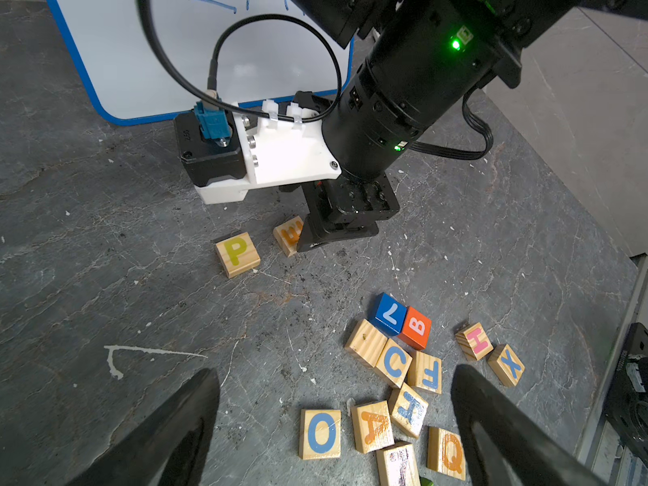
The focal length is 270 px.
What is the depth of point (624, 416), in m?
0.33
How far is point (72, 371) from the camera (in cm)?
18.4
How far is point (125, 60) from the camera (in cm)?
23.2
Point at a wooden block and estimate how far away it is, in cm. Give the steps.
Location: (238, 254)
Edge pixels: (230, 237), (245, 271)
Size in pixels = sqrt((245 - 230)**2 + (271 - 237)**2) = 37 px
Real size ~ 3.2 cm
Depth = focal length * real size / size in pixels = 270 * 3.2 / 37 = 23.4 cm
